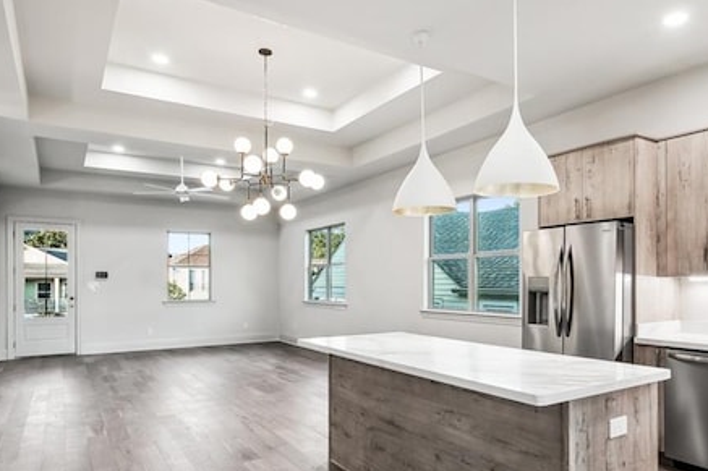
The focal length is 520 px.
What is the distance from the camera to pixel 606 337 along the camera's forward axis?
3497 mm

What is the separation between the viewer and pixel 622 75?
12.7ft

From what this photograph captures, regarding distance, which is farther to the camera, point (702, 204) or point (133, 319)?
point (133, 319)

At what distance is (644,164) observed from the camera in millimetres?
3612

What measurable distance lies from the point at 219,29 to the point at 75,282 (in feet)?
21.9

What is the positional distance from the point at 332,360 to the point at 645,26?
301 centimetres

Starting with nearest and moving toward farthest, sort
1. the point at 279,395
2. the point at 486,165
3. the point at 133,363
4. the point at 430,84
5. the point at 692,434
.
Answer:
the point at 486,165 < the point at 692,434 < the point at 430,84 < the point at 279,395 < the point at 133,363

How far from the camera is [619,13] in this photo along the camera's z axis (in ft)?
9.95

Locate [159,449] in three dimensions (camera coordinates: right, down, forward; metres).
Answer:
(-1.47, 1.65, 4.06)

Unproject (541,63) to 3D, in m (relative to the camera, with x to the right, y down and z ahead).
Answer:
(1.39, -1.26, 3.77)

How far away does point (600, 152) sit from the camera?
151 inches

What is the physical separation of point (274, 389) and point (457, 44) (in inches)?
172

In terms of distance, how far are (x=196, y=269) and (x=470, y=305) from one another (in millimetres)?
6439

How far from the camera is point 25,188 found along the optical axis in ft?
30.1

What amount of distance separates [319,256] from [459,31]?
6664 millimetres

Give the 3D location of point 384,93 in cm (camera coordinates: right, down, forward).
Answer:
(33, -141, 529)

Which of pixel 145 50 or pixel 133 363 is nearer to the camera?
pixel 145 50

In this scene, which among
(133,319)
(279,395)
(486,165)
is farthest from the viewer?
(133,319)

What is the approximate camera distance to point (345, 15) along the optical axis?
130 inches

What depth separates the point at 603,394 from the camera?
1.98 m

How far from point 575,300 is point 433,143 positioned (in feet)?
8.62

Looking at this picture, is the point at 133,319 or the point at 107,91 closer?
the point at 107,91

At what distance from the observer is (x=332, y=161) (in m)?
6.91
